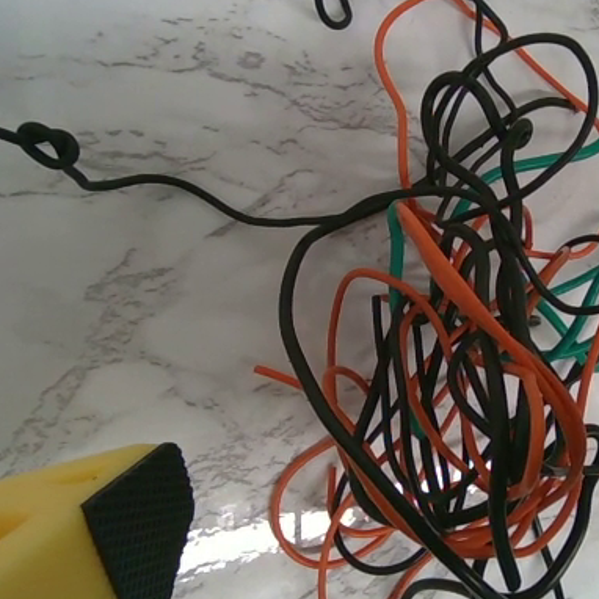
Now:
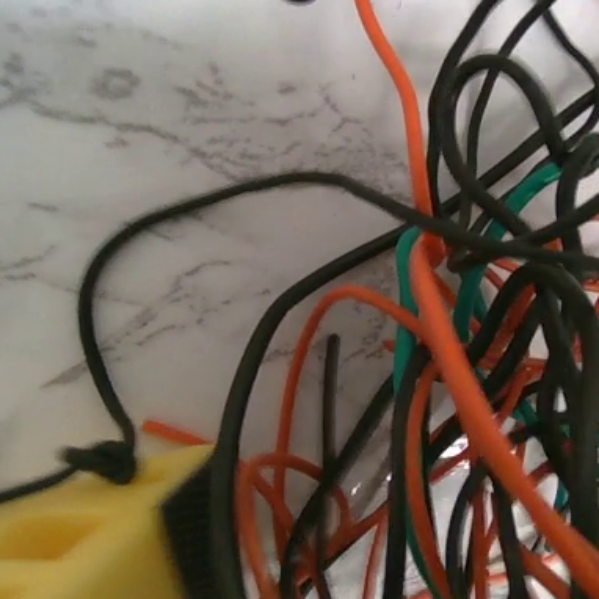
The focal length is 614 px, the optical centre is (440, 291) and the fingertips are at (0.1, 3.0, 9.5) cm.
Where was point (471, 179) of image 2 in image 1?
[445, 156]
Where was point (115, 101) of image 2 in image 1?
[251, 70]
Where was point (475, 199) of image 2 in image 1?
[450, 170]
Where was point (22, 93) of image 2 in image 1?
[203, 63]
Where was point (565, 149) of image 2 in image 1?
[505, 130]
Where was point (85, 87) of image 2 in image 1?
[235, 61]
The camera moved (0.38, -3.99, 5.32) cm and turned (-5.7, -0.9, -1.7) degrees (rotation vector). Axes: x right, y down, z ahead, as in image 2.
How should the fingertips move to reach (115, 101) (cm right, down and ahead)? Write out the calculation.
Same point in image 1: (251, 70)
Lens distortion: small
Corrected for the turn = (251, 70) rotated by (5.7, 0.9, 1.7) degrees = (261, -6)
Shift in x = 261 - 115 = 146 px
Pixels from centre = 261 - 440 = -179 px
Depth = (focal length · move right - pixels from centre · move ahead) / shift = (614 · 0.38 - (-179) · 5.32) / 146 = (233.32 - (-952.28)) / 146 = 1185.6 / 146 = 8.1 cm
Right of the camera = (x - centre x) · depth / focal length = (115 - 440) · 8.1 / 614 = -4.3 cm
Down from the camera = (y - centre y) · depth / focal length = (101 - 291) · 8.1 / 614 = -2.5 cm
From the fingertips = (right, down, depth) - fingertips = (-4.3, -2.5, 8.1) - (0.1, 3.0, 9.5) = (-4.4, -5.5, -1.4) cm
Between the fingers? no
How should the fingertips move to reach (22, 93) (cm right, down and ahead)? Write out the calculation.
Same point in image 1: (203, 63)
Lens distortion: small
Corrected for the turn = (203, 63) rotated by (5.7, 0.9, 1.7) degrees = (212, -15)
Shift in x = 212 - 22 = 190 px
Pixels from centre = 212 - 440 = -228 px
Depth = (focal length · move right - pixels from centre · move ahead) / shift = (614 · 0.38 - (-228) · 5.32) / 190 = (233.32 - (-1212.96)) / 190 = 1446.28 / 190 = 7.6 cm
Right of the camera = (x - centre x) · depth / focal length = (22 - 440) · 7.6 / 614 = -5.2 cm
Down from the camera = (y - centre y) · depth / focal length = (93 - 291) · 7.6 / 614 = -2.5 cm
From the fingertips = (right, down, depth) - fingertips = (-5.2, -2.5, 7.6) - (0.1, 3.0, 9.5) = (-5.3, -5.5, -1.9) cm
Between the fingers? no
